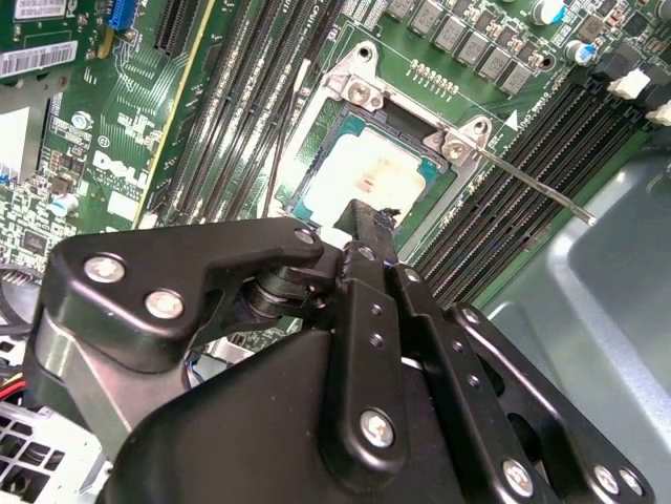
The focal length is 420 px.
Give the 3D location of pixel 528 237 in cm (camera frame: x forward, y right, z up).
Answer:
(19.4, 9.2, 0.6)

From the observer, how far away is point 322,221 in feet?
0.620

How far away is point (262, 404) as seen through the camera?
6.4 centimetres

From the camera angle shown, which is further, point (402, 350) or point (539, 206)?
point (539, 206)

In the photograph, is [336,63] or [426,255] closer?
[336,63]

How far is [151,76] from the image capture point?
0.551ft

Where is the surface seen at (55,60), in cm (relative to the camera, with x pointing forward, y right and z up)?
(13.0, -8.8, 6.0)

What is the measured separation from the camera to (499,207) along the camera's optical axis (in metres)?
0.186

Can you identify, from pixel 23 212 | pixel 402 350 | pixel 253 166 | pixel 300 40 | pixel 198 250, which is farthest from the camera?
pixel 23 212

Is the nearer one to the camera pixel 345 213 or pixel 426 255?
pixel 345 213

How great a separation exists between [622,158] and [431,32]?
0.099 meters

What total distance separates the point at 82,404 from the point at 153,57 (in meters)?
0.145

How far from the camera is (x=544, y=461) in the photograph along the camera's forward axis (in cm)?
9.0

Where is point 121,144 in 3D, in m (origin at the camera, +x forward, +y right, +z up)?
(0.183, -0.095, 0.047)

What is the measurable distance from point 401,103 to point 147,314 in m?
0.133

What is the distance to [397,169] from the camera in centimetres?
17.5

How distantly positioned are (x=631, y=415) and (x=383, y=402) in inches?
4.35

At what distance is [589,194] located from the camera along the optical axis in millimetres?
184

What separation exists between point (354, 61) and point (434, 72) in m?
0.031

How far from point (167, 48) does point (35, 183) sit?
10.1cm

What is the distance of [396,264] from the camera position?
0.131 meters

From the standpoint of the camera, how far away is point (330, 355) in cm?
8.0

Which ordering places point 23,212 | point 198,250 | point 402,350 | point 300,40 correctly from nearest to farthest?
point 198,250 → point 402,350 → point 300,40 → point 23,212
